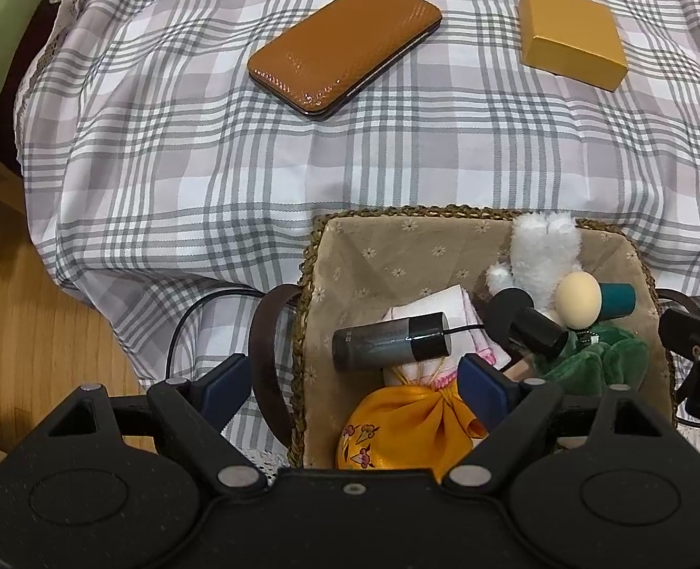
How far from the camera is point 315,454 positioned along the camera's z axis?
0.180 m

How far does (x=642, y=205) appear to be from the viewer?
219 mm

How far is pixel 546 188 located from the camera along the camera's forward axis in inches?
9.03

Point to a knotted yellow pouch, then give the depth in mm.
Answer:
(405,425), 180 mm

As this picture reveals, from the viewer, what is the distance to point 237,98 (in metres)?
0.257

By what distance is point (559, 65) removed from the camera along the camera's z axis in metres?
0.239

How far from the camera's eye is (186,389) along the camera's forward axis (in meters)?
0.103

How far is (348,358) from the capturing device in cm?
23.2

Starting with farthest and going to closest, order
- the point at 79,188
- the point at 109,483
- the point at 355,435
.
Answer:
the point at 79,188, the point at 355,435, the point at 109,483

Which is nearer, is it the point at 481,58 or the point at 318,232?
the point at 318,232

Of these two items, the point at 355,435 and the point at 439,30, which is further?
the point at 439,30

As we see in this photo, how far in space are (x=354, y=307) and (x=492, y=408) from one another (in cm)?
16.5

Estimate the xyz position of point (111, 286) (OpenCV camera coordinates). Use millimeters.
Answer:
(-197, 4, 283)

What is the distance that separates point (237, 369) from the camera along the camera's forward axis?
0.129 metres

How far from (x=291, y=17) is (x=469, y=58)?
6.01 inches

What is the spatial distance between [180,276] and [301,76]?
17.0 cm

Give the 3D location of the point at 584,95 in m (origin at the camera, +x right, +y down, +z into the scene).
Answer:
(0.183, -0.146, 0.240)

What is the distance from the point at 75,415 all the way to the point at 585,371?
232mm

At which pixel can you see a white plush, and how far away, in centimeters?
(542, 254), 22.5 centimeters

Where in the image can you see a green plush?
(600, 360)
